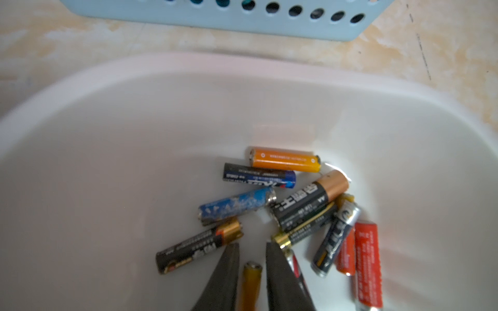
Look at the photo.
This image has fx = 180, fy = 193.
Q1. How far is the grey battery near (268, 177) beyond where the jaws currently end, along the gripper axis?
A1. 0.024 m.

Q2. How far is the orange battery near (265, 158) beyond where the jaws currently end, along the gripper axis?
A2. 0.029 m.

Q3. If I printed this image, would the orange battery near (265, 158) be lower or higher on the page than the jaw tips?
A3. Higher.

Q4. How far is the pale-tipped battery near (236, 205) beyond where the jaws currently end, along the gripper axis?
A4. 0.013 m.

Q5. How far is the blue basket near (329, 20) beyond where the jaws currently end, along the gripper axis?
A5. 0.077 m.

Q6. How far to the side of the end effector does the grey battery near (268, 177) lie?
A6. Right 0.010 m.

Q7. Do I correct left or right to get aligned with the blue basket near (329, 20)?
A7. Right.

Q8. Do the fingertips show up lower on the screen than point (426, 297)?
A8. No.

